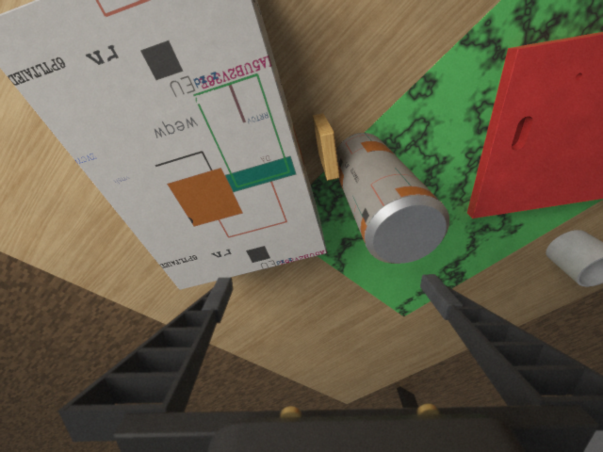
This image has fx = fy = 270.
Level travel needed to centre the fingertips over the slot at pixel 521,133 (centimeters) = 21.1
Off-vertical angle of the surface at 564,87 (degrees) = 90
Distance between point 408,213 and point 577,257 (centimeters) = 33.0
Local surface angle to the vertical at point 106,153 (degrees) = 90
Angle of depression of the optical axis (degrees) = 55
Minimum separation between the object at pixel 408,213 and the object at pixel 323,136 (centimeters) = 0.6
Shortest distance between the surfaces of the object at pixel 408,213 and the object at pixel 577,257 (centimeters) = 27.6
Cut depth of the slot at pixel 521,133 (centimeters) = 1.0
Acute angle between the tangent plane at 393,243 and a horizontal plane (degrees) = 0
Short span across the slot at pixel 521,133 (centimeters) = 1.4
